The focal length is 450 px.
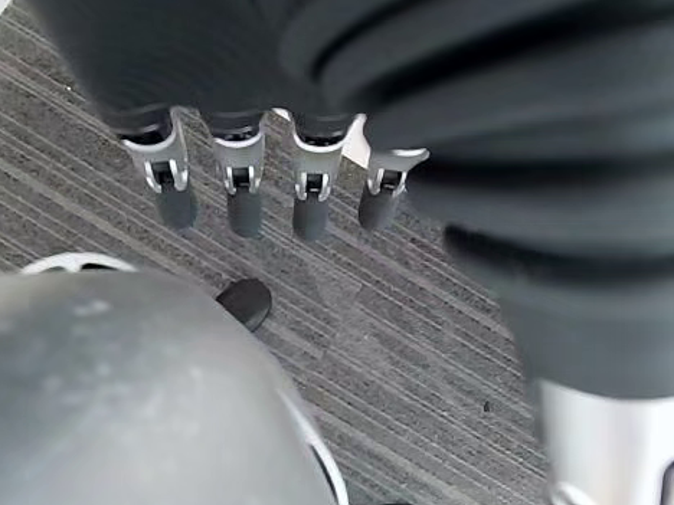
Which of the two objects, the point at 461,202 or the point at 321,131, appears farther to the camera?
the point at 321,131

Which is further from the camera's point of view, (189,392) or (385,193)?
(385,193)

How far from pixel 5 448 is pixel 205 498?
0.04 meters

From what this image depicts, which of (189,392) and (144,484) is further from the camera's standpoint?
(189,392)

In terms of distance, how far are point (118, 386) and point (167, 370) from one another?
1.6 cm

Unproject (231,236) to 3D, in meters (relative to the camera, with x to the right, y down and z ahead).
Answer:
(-0.145, -0.021, 0.611)

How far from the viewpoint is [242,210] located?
0.608ft

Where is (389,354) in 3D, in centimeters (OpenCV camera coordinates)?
(7.3, 14.3, 61.9)

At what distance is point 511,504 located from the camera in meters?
0.61

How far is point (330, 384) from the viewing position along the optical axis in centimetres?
60.1

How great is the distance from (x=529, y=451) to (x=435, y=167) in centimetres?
67.8

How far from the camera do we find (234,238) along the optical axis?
2.004 ft

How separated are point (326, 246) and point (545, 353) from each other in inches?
22.01

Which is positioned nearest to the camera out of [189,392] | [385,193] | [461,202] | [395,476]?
[461,202]

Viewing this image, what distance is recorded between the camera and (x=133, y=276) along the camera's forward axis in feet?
0.50

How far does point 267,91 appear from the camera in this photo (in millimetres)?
80

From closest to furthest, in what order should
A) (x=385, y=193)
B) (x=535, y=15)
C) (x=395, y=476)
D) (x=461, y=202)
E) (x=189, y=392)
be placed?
(x=535, y=15) → (x=461, y=202) → (x=189, y=392) → (x=385, y=193) → (x=395, y=476)

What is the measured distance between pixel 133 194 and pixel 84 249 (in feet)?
0.31

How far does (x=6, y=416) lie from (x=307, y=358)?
53.8cm

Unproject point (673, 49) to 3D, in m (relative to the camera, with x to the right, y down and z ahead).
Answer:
(0.032, -0.019, 0.047)

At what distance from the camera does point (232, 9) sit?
0.200ft

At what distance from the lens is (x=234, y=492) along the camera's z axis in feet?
0.32

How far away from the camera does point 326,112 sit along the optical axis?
0.09 m
